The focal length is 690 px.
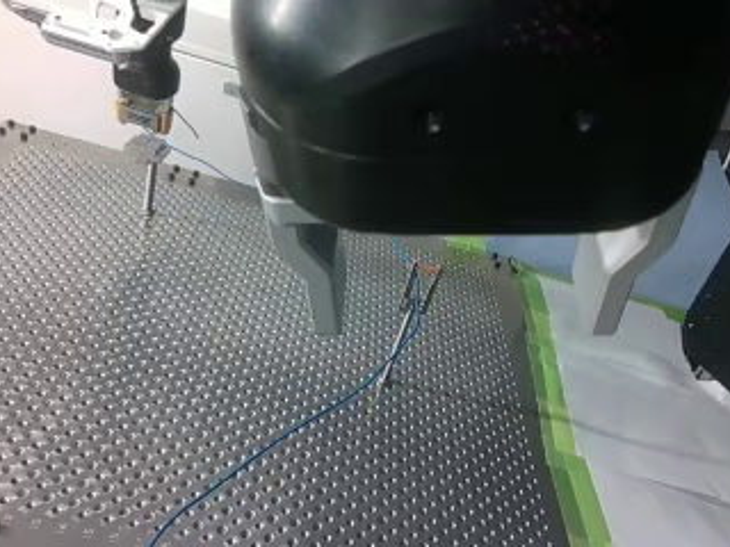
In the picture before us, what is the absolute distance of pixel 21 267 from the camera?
0.81 meters

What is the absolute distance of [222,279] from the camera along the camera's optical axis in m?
0.89

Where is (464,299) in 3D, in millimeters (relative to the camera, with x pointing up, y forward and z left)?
(-39, 1013, -146)

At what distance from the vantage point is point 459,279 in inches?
41.77

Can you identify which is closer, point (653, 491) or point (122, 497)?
point (122, 497)

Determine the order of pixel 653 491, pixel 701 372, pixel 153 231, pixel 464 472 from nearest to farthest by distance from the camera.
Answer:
pixel 464 472, pixel 653 491, pixel 153 231, pixel 701 372

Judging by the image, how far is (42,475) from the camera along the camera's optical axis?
0.59m

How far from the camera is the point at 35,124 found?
61.64 inches

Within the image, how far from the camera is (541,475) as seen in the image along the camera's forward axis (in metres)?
0.75

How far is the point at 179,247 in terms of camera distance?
926 millimetres

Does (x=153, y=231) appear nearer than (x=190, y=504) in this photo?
No

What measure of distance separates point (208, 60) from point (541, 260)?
2.633 feet

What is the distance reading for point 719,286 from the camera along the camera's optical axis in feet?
3.46

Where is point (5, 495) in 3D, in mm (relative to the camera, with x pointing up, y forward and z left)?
(-177, 566, 284)

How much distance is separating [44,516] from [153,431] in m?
0.12

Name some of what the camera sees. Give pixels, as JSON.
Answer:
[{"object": "cable", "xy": [295, 429]}, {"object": "clip post", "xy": [409, 313]}]

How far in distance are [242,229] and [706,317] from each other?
2.398ft

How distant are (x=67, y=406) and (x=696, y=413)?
2.630ft
